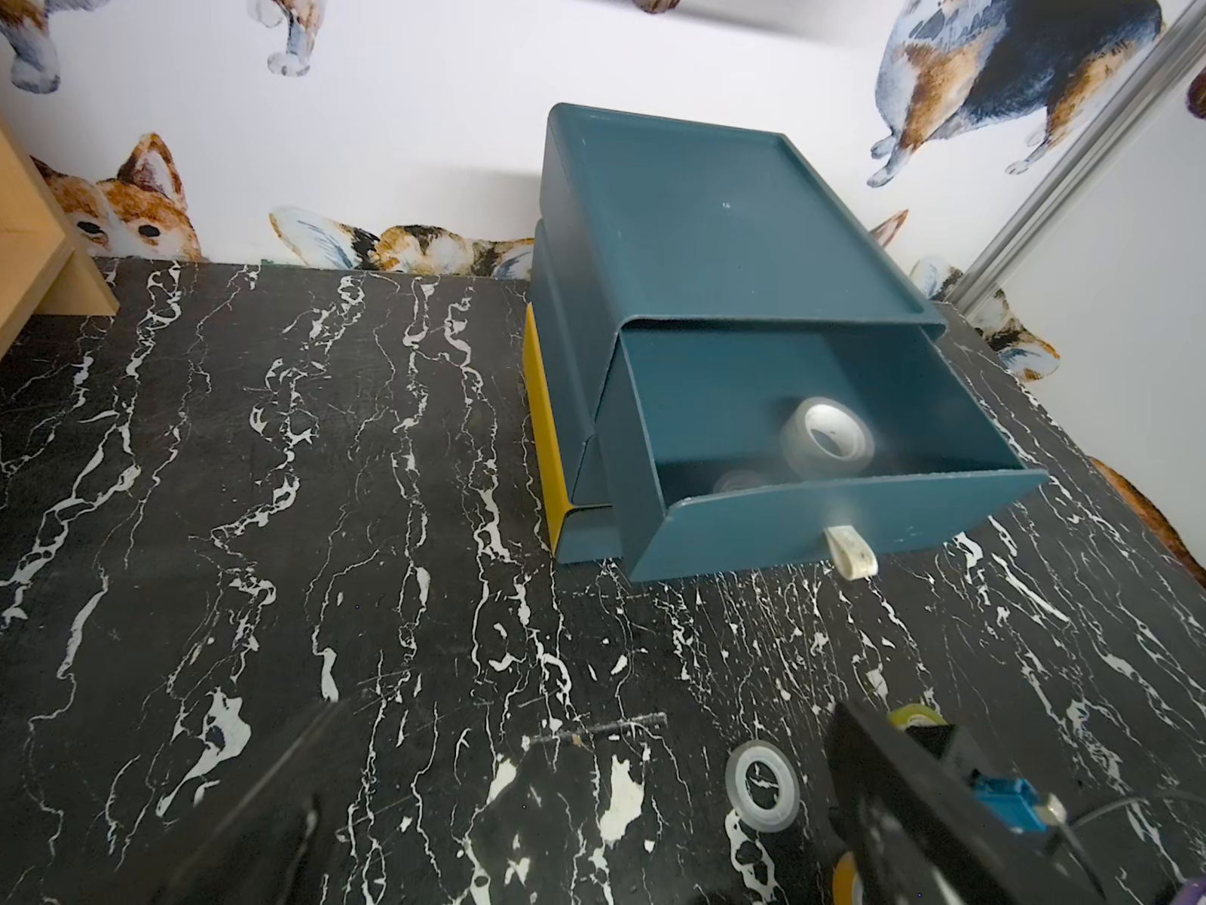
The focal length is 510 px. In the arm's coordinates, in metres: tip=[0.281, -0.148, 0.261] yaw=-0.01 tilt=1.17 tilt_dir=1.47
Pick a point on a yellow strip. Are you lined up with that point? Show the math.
Yellow strip: pixel (561, 501)
Spot straight below the gripper: (498, 836)
Error right in the image: about 0.017 m
Error up in the image: about 0.170 m
Image right, in the arm's axes = (cos(yaw), sin(yaw)) = (cos(-0.01), sin(-0.01)) = (1.000, -0.010)
Image up, in the arm's axes = (-sin(yaw), cos(yaw)) = (0.010, 1.000)
Move = error right * image right + error up * image up = 0.017 * (1.000, -0.010) + 0.170 * (0.010, 1.000) = (0.019, 0.170) m
New position = tip + move = (0.281, -0.148) + (0.019, 0.170) = (0.300, 0.022) m
Length of the move = sqrt(0.019^2 + 0.170^2) = 0.171 m
Lined up (within 0.02 m)? 0.171 >= 0.02, so no
